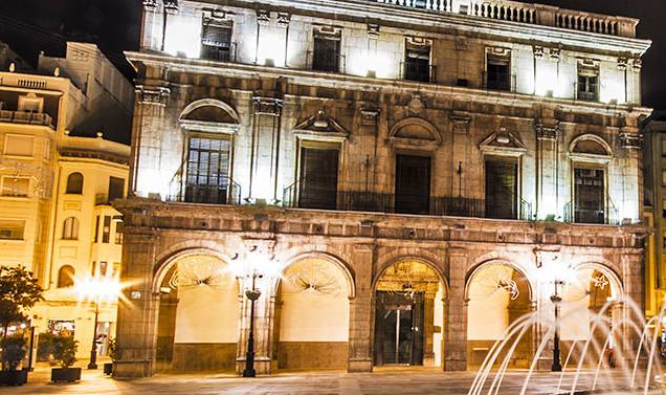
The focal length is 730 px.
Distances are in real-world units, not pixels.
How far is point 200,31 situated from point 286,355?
14091 millimetres

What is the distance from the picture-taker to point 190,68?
97.4ft

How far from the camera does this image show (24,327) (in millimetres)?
33221

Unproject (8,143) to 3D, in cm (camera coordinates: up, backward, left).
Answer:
(328, -4354, 1948)

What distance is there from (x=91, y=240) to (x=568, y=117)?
29.3 m

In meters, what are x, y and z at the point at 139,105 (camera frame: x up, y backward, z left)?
(3.69, -28.96, 7.73)

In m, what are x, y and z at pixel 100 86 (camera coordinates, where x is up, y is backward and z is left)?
(7.84, -50.99, 16.44)

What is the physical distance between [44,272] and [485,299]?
27.0 metres

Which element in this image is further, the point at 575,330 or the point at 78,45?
the point at 78,45

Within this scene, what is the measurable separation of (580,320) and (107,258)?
28.2 m

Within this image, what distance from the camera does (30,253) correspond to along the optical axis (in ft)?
141

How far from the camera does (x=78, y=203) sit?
4534 cm

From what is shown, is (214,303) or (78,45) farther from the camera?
(78,45)

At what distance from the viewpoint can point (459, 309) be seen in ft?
101

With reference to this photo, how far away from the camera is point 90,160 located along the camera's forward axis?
1781 inches

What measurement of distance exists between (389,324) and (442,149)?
8.20 meters

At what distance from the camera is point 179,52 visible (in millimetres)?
29757

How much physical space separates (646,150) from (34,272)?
1687 inches

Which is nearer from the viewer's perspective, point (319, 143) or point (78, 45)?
point (319, 143)

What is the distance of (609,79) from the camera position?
3405 centimetres

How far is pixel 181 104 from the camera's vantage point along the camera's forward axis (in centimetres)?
2960
